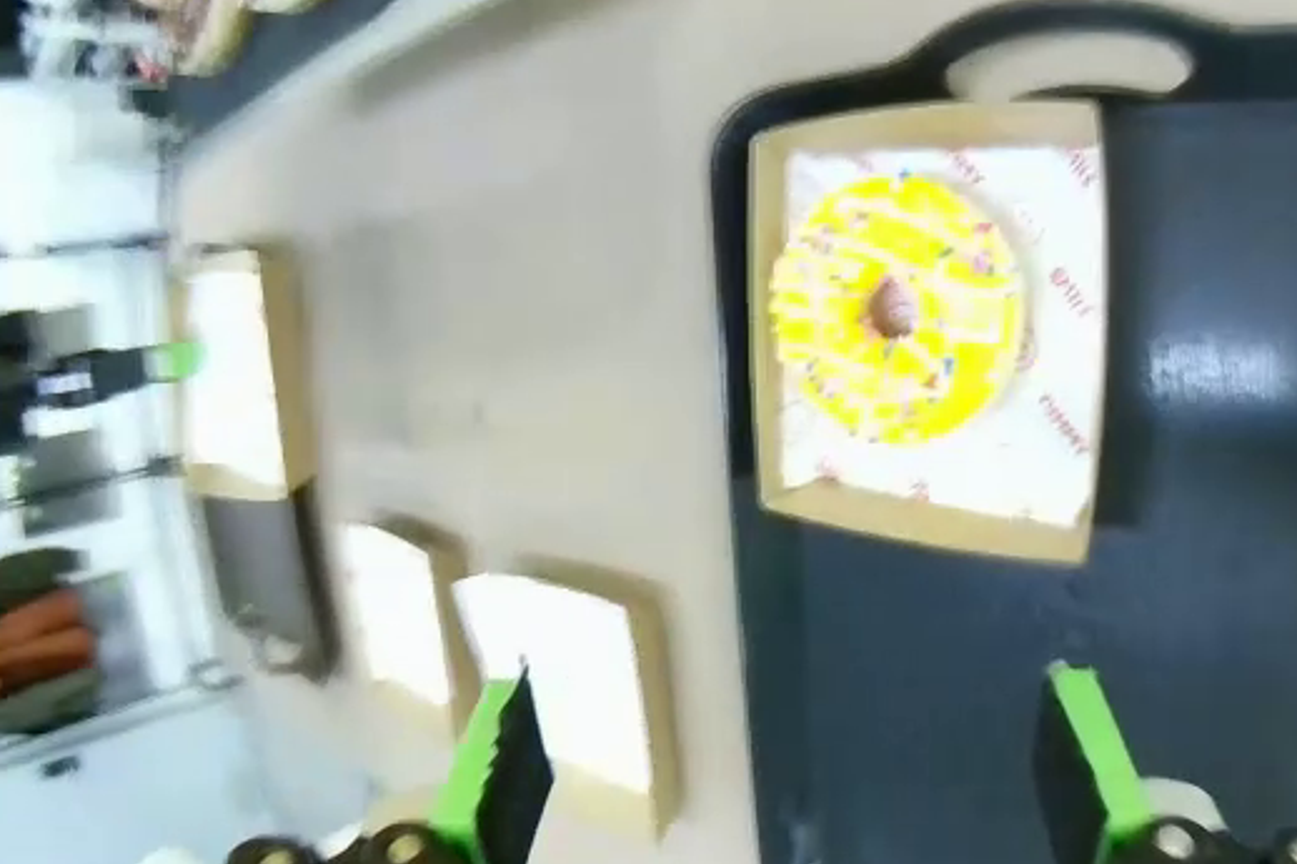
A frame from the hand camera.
[request] The yellow donut at (895, 286): how wide in cm?
[reply] Around 8.9 centimetres.
